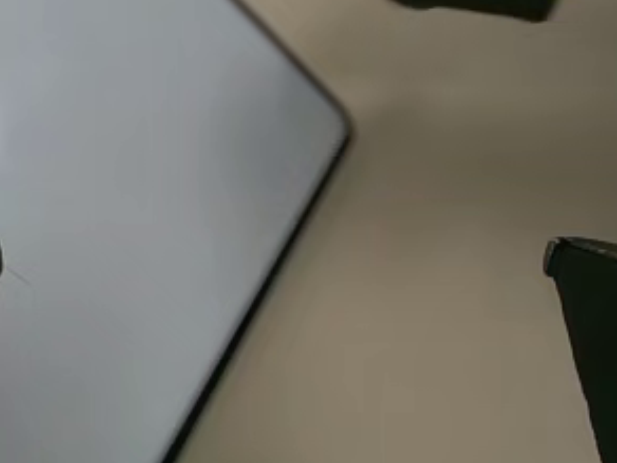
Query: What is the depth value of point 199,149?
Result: Approx. 26.9 cm
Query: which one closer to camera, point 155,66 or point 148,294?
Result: Point 148,294
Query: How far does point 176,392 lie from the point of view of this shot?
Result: Approx. 22.5 cm
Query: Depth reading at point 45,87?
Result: Approx. 23.8 cm
